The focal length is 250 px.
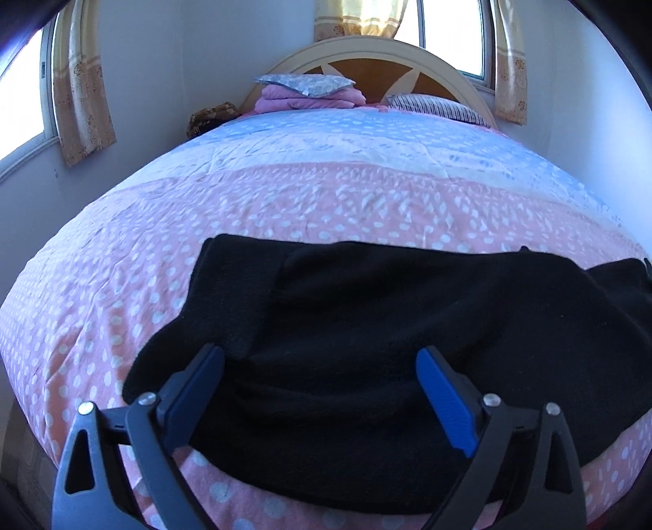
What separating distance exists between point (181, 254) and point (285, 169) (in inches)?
8.00

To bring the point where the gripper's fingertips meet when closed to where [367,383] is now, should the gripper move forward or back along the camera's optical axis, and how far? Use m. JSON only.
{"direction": "back", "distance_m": 0.030}

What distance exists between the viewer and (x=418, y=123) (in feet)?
2.385

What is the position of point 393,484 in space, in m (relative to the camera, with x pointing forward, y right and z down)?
(0.068, 0.028, 0.079)

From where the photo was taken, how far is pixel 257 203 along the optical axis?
255mm

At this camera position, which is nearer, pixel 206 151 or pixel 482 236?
pixel 482 236

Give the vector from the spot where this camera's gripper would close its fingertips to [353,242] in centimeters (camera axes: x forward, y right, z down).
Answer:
(1.7, 2.1, -5.6)

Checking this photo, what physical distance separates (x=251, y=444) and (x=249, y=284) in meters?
0.079

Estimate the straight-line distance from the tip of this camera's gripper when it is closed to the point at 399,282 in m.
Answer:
0.056

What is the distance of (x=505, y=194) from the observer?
0.898 ft

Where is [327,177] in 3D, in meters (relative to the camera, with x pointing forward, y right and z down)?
(0.297, 0.011, -0.126)

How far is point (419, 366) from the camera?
98mm

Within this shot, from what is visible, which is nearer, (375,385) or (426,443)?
(426,443)

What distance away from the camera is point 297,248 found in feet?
0.460

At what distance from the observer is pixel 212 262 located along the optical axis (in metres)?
0.136

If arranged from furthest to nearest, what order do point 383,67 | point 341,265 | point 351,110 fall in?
point 383,67 → point 351,110 → point 341,265

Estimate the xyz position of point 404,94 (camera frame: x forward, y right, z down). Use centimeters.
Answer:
(116.5, 52.6, -112.5)

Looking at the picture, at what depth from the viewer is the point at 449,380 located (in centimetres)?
7.5

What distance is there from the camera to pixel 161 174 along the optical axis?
404 mm

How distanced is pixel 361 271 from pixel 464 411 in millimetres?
90

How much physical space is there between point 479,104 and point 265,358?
198.3 centimetres

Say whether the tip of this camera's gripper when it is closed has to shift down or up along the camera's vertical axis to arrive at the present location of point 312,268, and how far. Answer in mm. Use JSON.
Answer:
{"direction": "up", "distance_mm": 40}

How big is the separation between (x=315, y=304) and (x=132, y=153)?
1.631 meters

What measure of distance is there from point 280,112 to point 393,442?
1.283m

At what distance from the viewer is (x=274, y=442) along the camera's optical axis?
3.24 inches

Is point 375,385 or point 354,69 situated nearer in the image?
point 375,385

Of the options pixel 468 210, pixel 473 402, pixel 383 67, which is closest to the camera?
pixel 473 402
